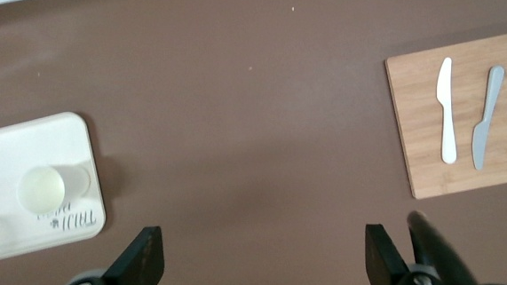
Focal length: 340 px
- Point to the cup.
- x=44, y=188
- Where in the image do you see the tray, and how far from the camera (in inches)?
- x=35, y=140, 23.8 inches
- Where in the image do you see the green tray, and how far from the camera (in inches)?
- Not in view.
